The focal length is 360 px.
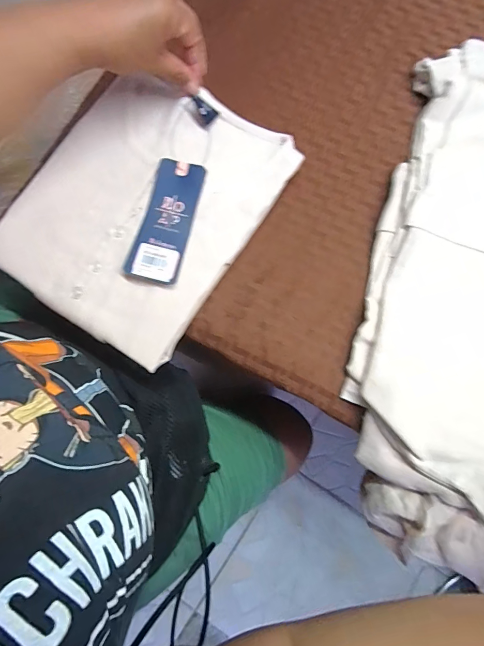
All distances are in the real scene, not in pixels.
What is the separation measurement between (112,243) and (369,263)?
0.251 meters

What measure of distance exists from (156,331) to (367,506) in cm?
26.9

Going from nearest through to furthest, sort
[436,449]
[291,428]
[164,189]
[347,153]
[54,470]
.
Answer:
1. [54,470]
2. [436,449]
3. [164,189]
4. [347,153]
5. [291,428]

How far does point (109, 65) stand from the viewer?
28.2 cm

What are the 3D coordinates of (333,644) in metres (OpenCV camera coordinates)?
(0.058, 0.207, 0.238)

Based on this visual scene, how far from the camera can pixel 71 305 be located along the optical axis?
317mm

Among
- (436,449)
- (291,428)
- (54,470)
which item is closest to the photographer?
(54,470)

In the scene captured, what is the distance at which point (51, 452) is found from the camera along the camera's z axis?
204 mm

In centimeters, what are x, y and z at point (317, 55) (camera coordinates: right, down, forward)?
(8.4, -30.1, 39.2)

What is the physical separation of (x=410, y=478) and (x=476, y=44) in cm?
45.3

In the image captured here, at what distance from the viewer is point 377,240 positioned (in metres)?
0.355

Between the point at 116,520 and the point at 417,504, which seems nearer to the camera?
the point at 116,520

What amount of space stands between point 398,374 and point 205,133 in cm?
29.0

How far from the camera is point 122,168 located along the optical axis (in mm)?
335

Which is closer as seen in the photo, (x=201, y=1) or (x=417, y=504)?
(x=417, y=504)

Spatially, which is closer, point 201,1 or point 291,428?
point 201,1

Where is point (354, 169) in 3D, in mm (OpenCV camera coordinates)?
(120, -164, 377)

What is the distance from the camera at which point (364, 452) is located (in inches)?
13.02

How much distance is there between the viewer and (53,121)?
372 mm

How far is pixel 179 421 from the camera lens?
36.9 centimetres

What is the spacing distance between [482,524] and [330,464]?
72.6 centimetres

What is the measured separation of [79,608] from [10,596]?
29 mm

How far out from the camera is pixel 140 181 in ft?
1.091
